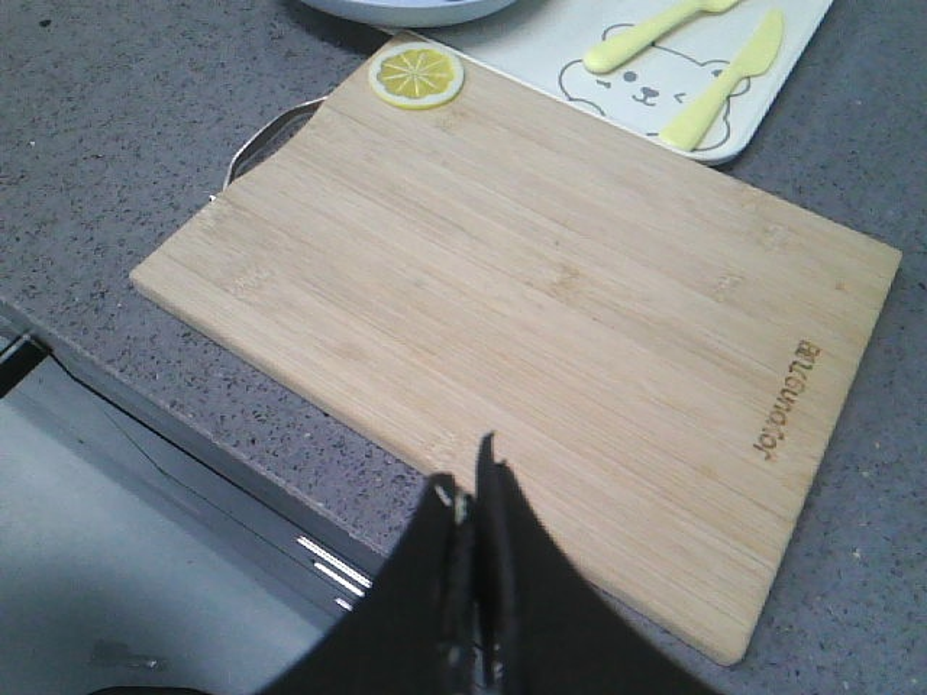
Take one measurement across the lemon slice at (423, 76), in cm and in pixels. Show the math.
Physical size: about 5.8 cm
Edge pixels: (368, 76), (462, 76)
Size in pixels = 462 - 368 = 94 px
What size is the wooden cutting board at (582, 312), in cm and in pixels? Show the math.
Physical size: about 32.2 cm
Edge pixels: (298, 131), (817, 462)
Size in pixels = sqrt((817 - 298)^2 + (462 - 131)^2) = 616 px
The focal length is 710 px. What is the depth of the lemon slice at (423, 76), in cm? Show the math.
Depth = focal length * physical size / size in pixels = 710 * 5.8 / 94 = 43.8 cm
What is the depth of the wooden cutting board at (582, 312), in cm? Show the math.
Depth = focal length * physical size / size in pixels = 710 * 32.2 / 616 = 37.1 cm
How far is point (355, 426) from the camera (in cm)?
33.3
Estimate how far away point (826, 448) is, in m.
0.341
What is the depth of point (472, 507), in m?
0.100
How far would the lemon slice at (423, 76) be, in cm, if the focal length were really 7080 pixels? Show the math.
Depth = focal length * physical size / size in pixels = 7080 * 5.8 / 94 = 436.9 cm
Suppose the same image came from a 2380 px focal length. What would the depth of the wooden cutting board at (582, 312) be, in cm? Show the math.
Depth = focal length * physical size / size in pixels = 2380 * 32.2 / 616 = 124.4 cm
